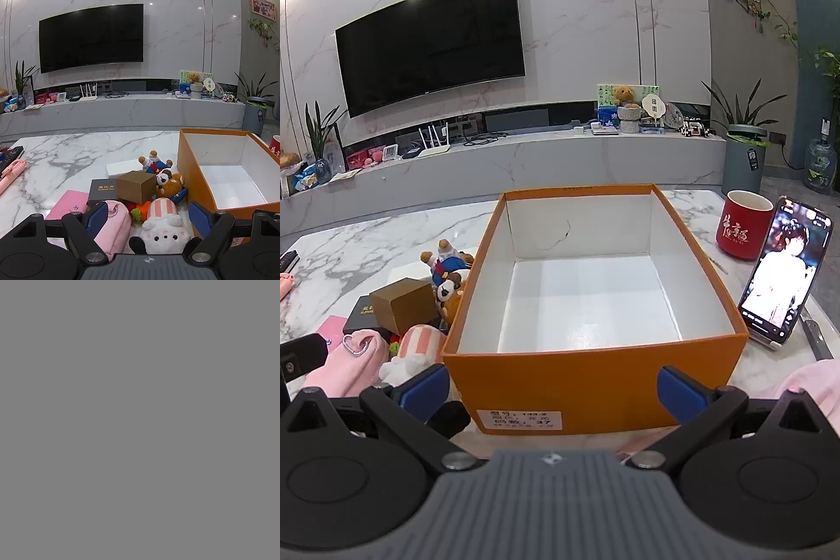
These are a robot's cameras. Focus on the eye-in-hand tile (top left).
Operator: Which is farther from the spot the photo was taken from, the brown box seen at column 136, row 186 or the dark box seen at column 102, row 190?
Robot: dark box
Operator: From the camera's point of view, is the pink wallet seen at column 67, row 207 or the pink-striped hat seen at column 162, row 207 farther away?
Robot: pink wallet
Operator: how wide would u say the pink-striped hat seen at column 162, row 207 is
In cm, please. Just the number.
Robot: 4
